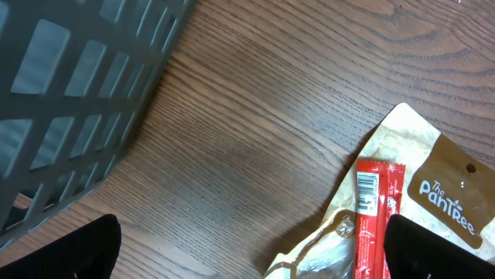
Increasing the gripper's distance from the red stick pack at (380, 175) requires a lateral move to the left.
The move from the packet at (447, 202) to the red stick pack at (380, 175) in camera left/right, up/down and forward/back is 5cm left, 2cm up and 0cm back.
